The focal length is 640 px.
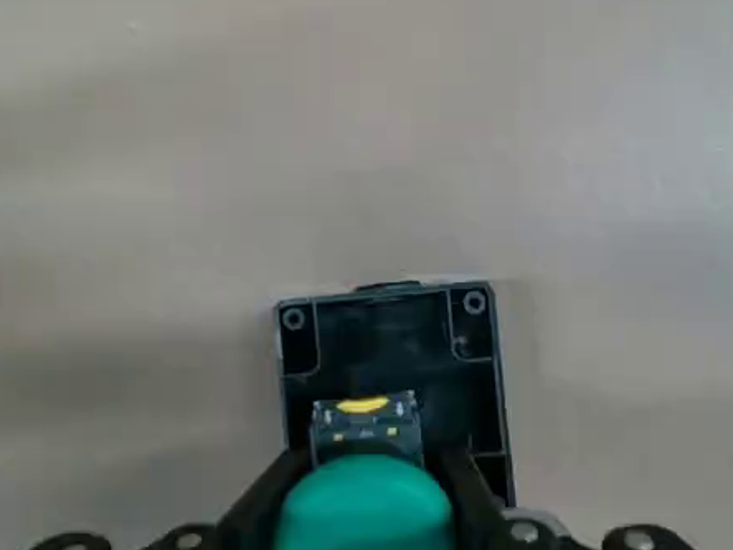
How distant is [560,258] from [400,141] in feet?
0.23

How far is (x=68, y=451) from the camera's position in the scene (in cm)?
25.2

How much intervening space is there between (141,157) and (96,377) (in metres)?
0.08

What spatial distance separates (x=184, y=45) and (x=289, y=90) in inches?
1.76

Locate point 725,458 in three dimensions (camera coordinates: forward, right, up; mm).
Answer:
(214, 124, -64)

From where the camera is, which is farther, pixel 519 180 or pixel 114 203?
pixel 114 203

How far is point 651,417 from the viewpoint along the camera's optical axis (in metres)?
0.22

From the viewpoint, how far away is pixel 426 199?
0.23 metres

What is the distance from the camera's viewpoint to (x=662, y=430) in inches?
8.56

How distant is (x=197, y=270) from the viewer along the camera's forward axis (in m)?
0.24

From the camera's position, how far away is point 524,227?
224 mm

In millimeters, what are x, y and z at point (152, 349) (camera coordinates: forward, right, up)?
(246, -79, -27)

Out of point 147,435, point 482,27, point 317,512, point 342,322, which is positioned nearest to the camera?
point 317,512

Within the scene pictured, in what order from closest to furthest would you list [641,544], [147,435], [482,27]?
1. [641,544]
2. [482,27]
3. [147,435]

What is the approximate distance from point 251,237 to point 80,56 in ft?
0.32

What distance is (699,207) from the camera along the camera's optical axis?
0.702 ft

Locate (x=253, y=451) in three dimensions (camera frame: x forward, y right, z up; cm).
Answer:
(24.1, -4.1, -6.5)

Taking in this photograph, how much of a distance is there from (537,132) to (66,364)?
195 mm

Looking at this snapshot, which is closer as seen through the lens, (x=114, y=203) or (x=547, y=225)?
(x=547, y=225)

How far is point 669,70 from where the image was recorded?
0.704 ft

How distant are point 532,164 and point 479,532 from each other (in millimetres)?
141

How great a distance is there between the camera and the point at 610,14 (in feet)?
0.71

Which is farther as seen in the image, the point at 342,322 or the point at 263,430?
the point at 263,430
